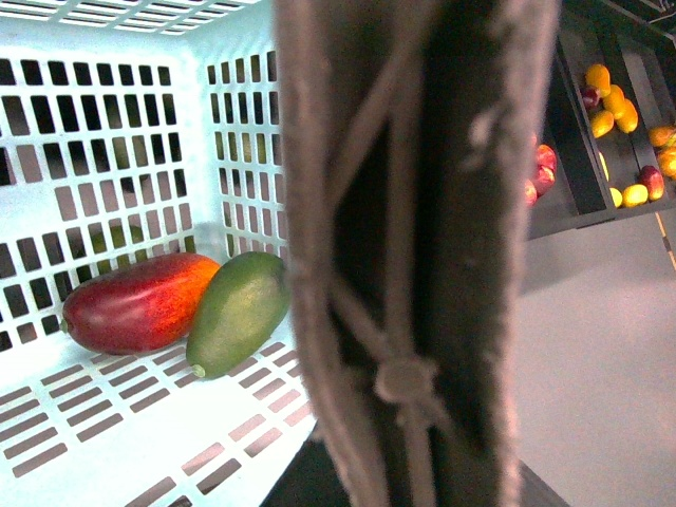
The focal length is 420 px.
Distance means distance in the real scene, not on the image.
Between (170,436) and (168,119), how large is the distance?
217mm

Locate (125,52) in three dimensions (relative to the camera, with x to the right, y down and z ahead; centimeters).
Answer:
(-14.2, -13.8, 27.9)

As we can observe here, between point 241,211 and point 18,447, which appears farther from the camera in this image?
point 241,211

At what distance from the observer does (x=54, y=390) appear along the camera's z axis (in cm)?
26.0

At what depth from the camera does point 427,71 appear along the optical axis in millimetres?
70

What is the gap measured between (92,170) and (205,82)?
9.9 centimetres

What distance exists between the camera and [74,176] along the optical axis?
0.883 feet

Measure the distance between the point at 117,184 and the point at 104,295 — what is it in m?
0.08

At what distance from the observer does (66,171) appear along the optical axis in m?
0.27

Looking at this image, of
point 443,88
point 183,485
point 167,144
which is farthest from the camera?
point 167,144

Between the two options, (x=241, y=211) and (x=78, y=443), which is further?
(x=241, y=211)

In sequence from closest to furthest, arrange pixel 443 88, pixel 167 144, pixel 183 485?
1. pixel 443 88
2. pixel 183 485
3. pixel 167 144

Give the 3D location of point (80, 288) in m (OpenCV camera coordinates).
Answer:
(-0.163, 0.019, 0.265)

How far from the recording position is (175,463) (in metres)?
0.22

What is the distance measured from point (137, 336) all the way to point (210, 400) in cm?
6.5

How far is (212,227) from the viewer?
33.9 cm

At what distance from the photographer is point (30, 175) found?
25.4cm

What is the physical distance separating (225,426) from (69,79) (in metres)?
0.23

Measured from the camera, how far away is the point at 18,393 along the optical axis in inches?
10.18

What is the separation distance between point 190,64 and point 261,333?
199 millimetres

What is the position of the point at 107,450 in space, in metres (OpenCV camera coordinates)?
(-0.123, 0.102, 0.223)

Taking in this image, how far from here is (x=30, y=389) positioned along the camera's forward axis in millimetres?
262
